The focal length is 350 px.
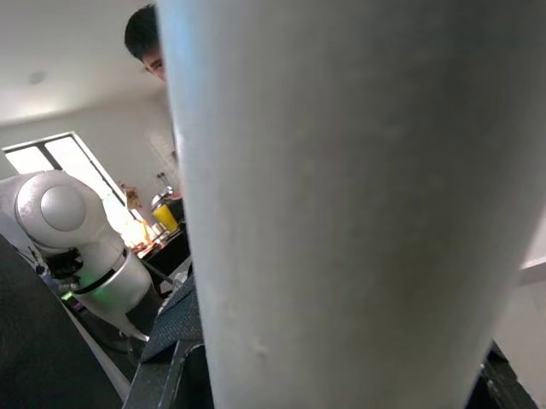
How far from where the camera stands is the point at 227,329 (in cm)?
6.2

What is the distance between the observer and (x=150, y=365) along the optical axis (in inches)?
2.60

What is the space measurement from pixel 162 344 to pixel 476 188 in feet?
0.203

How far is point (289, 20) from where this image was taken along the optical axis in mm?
44

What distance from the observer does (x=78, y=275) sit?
0.328m

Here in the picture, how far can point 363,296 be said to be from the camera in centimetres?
5.2

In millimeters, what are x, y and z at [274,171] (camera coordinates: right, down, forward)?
(0, -4, 49)

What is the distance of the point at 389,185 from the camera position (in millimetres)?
46

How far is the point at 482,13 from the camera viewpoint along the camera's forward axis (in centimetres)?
4.3

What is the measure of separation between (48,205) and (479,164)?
12.98 inches

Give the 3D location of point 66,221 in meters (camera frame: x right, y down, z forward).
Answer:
(-0.182, 0.018, 0.301)

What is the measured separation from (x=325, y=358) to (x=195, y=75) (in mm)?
50

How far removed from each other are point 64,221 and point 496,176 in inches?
13.04

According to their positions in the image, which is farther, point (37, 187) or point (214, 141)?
point (37, 187)

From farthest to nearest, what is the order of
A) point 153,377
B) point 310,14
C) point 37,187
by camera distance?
point 37,187, point 153,377, point 310,14

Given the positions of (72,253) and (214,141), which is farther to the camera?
(72,253)

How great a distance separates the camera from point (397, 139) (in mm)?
45

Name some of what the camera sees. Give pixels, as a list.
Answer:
- person [143,38]
